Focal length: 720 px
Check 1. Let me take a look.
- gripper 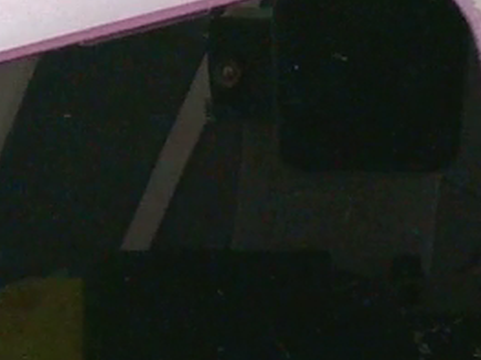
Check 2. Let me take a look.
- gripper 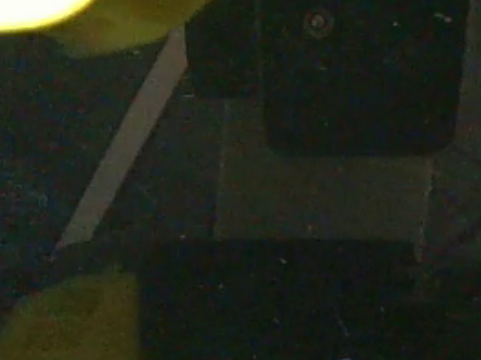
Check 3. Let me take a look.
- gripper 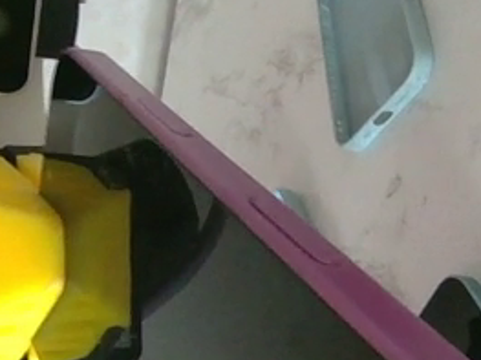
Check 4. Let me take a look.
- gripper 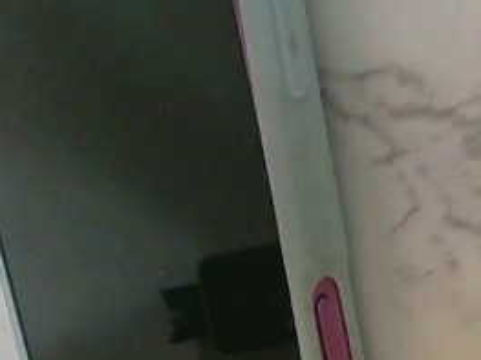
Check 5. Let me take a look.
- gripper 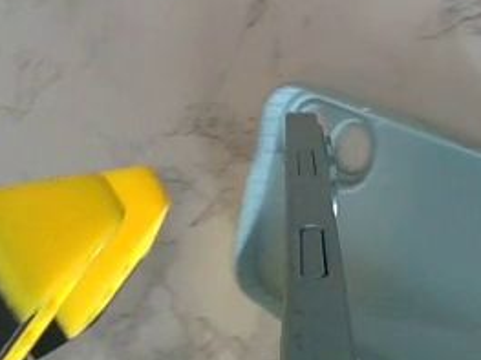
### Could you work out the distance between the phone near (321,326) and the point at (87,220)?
Best guess: 119 mm.

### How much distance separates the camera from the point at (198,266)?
281 mm, roughly.

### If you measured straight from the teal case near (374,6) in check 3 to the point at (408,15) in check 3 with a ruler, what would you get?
approx 51 mm

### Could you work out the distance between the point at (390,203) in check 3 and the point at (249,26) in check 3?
Roughly 269 mm in a straight line.

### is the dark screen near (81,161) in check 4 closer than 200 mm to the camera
yes

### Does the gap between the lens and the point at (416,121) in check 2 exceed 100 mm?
no

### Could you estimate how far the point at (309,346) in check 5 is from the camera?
Approximately 77 mm.

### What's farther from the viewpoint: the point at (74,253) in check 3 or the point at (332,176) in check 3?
Probably the point at (332,176) in check 3.

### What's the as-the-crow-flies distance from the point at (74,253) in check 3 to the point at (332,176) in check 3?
Around 252 mm.

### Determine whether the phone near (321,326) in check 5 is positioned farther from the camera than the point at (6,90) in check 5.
no

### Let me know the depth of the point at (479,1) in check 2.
I'd estimate 71 mm.

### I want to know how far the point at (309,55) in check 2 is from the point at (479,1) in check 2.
roughly 18 mm

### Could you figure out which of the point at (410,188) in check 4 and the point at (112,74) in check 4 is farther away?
The point at (112,74) in check 4 is farther.

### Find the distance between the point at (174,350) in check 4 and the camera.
Around 103 mm.

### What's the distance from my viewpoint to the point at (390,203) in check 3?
The depth is 331 mm.

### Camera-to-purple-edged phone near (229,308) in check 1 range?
I'd say 89 mm.

